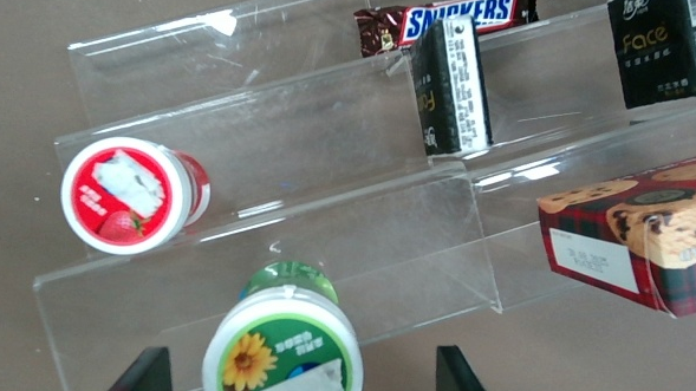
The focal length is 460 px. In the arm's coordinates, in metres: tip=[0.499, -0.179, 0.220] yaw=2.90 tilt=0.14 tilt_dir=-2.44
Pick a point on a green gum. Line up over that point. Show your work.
Green gum: at (281, 366)
Going straight down, the gripper lands at: (305, 351)
Gap right in the picture ≈ -0.008 m
Gap up in the picture ≈ -0.004 m
Picture right, in the arm's axes = (cos(yaw), sin(yaw)) = (cos(2.90), sin(2.90)) = (-0.971, 0.239)
Picture up, in the arm's axes = (-sin(yaw), cos(yaw)) = (-0.239, -0.971)
Move = gap right · picture right + gap up · picture up = -0.008 · (-0.971, 0.239) + (-0.004) · (-0.239, -0.971) = (0.009, 0.002) m
New position = tip + move = (0.499, -0.179) + (0.009, 0.002) = (0.508, -0.177) m
Length of the move = √(0.009² + 0.002²) = 0.009 m
Lined up to begin with (within 0.02 m)? 0.009 < 0.02, so yes
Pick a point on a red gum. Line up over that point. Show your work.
Red gum: at (130, 196)
Going straight down, the gripper lands at: (305, 351)
Gap right in the picture ≈ -0.078 m
Gap up in the picture ≈ 0.053 m
Picture right, in the arm's axes = (cos(yaw), sin(yaw)) = (cos(2.90), sin(2.90)) = (-0.971, 0.239)
Picture up, in the arm's axes = (-sin(yaw), cos(yaw)) = (-0.239, -0.971)
Move = gap right · picture right + gap up · picture up = -0.078 · (-0.971, 0.239) + 0.053 · (-0.239, -0.971) = (0.063, -0.070) m
New position = tip + move = (0.499, -0.179) + (0.063, -0.070) = (0.562, -0.249) m
Length of the move = √(0.063² + (-0.070)²) = 0.094 m
Lined up to begin with (within 0.02 m)? 0.094 ≥ 0.02, so no
